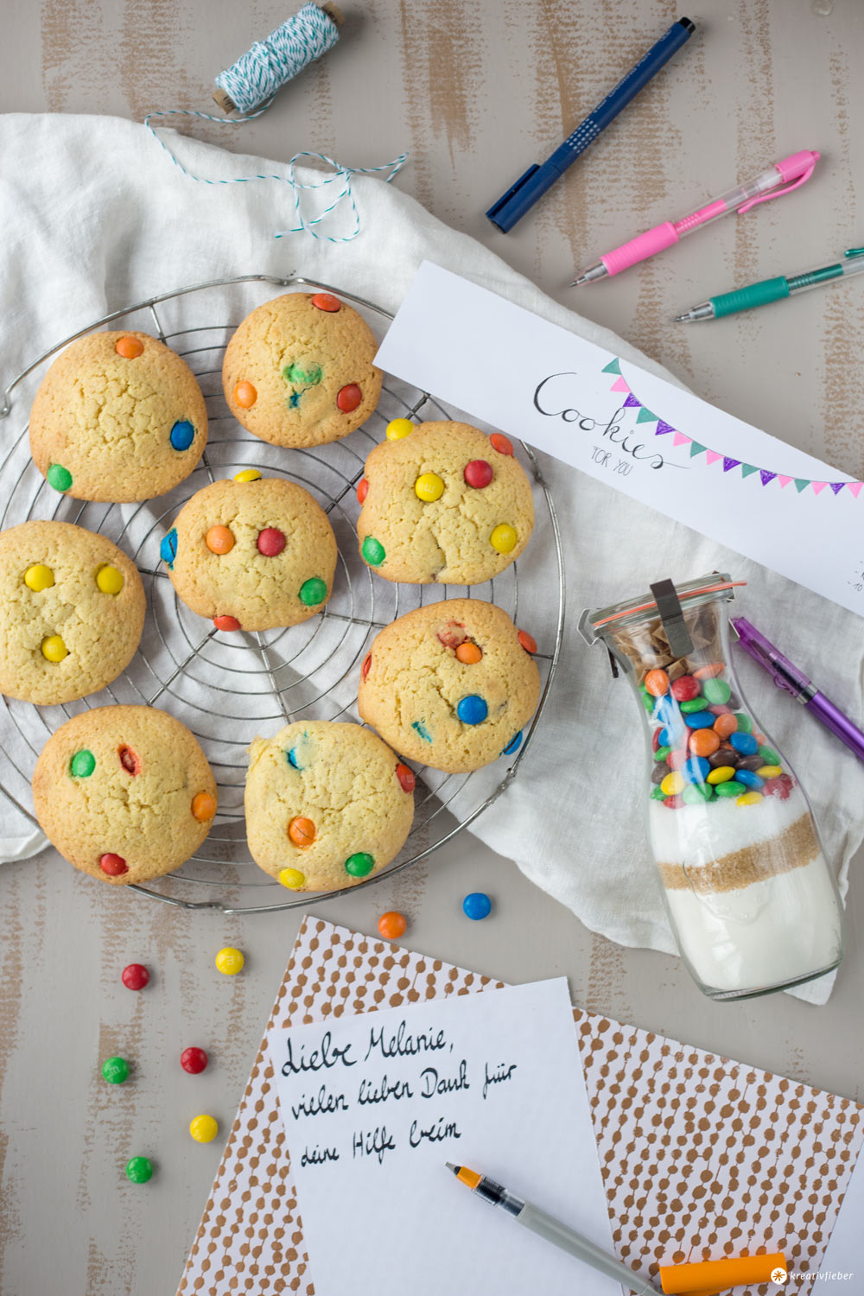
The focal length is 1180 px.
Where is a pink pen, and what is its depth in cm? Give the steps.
Location: (705, 214)
Opposite edges: (573, 284), (816, 157)
Span in pixels = √((816 - 573)² + (284 - 157)²) = 274 px
True span ≈ 14.1 cm
Distance = focal length × true span / span in pixels = 1180 × 14.1 / 274 = 60.7 cm
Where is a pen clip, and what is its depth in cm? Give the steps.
Location: (783, 191)
Opposite edges: (739, 214), (817, 160)
Span in pixels = √((817 - 739)² + (214 - 160)²) = 95 px
True span ≈ 5.0 cm
Distance = focal length × true span / span in pixels = 1180 × 5.0 / 95 = 62.1 cm
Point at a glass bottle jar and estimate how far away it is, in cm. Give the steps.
Location: (719, 798)
Opposite edges: (653, 588), (781, 989)
Span in pixels = √((781 - 653)² + (989 - 588)²) = 421 px
True span ≈ 19.0 cm
Distance = focal length × true span / span in pixels = 1180 × 19.0 / 421 = 53.3 cm
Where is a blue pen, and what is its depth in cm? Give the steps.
Location: (587, 130)
Opposite edges: (496, 223), (690, 23)
Span in pixels = √((690 - 496)² + (223 - 23)²) = 279 px
True span ≈ 14.3 cm
Distance = focal length × true span / span in pixels = 1180 × 14.3 / 279 = 60.5 cm
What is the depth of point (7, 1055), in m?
0.602
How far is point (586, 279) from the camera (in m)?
0.604
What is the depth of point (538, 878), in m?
0.597
